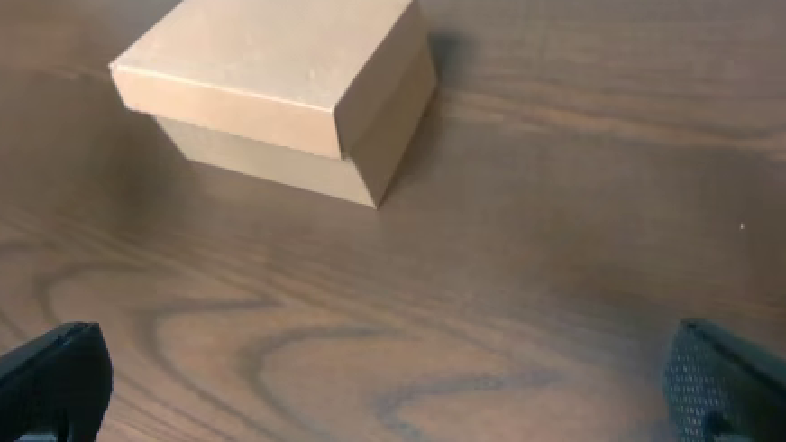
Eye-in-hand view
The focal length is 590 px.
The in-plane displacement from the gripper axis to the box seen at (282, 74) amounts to 68 mm to the left and 44 mm down.
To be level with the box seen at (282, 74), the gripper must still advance 300 mm.
